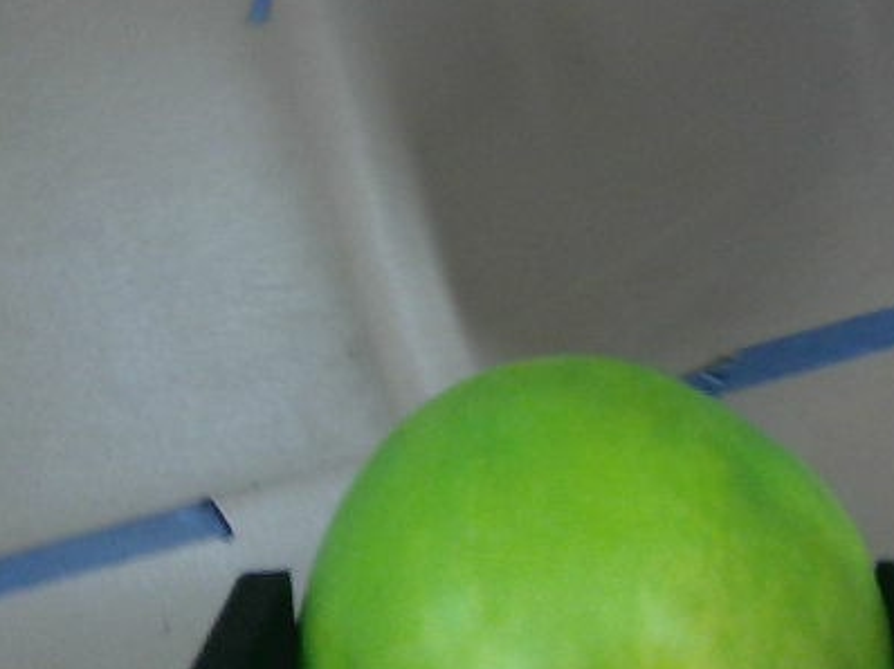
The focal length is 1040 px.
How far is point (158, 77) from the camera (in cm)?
20.1
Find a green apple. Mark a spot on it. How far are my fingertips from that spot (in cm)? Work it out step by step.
Where the fingertips would meet: at (577, 598), depth ≈ 16.0 cm
Green apple: at (573, 564), depth ≈ 13.6 cm
Ahead = object depth − fingertip depth = 13.6 − 16.0 = -2.4 cm
Right of the fingertips ≈ -0.2 cm
Down from the fingertips ≈ -1.3 cm
Distance = √(ahead² + right² + down²) = √((-2.4)² + (-0.2)² + (-1.3)²) = 2.7 cm
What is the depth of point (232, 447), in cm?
22.5
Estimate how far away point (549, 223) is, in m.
0.215
